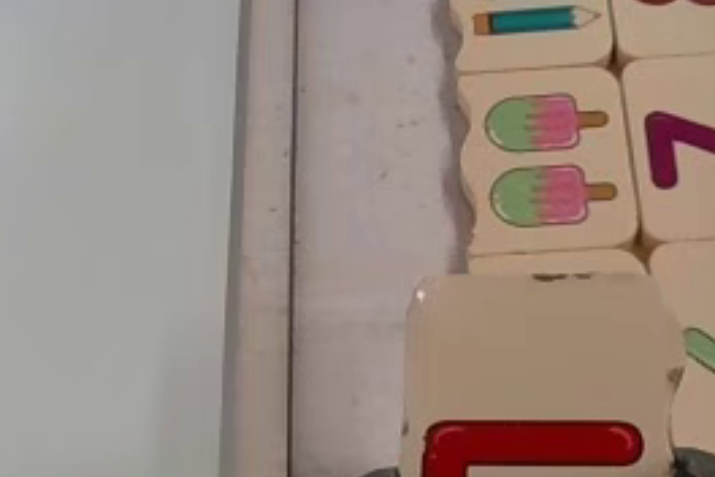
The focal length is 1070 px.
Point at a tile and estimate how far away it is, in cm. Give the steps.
Position in the image: (537, 383)
Edges: (404, 441), (670, 447)
Size in the image = √((670 − 404)² + (447 − 441)²) = 266 px
Real size ≈ 2.4 cm
Depth = focal length × real size / size in the image = 1070 × 2.4 / 266 = 9.7 cm
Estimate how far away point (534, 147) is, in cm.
17.5
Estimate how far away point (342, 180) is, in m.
0.180
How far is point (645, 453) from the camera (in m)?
0.098
